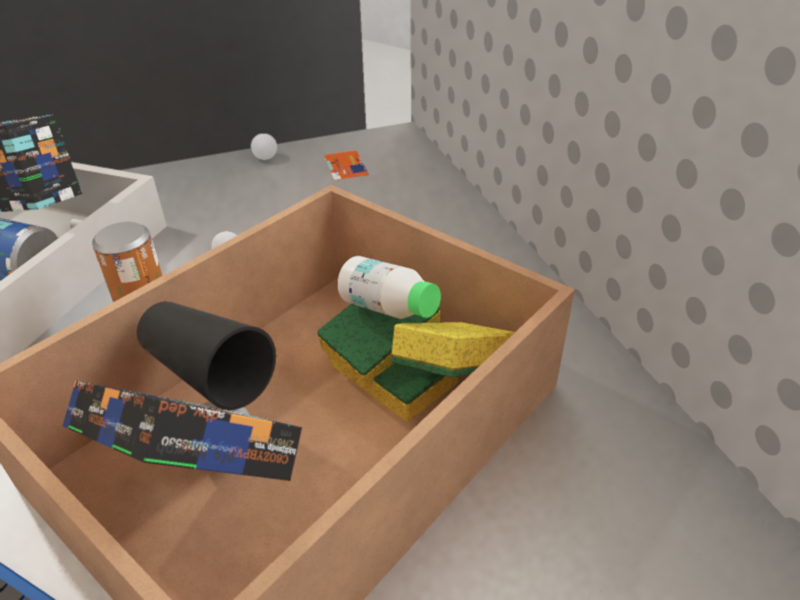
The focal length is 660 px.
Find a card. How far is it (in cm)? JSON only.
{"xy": [346, 165], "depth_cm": 102.3}
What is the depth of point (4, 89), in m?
1.22
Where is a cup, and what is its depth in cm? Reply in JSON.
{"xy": [196, 346], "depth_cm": 50.5}
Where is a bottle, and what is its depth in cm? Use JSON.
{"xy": [387, 288], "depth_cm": 57.7}
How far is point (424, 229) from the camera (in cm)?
65.7
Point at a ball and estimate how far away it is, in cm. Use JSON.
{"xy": [264, 146], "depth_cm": 101.6}
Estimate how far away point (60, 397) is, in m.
0.56
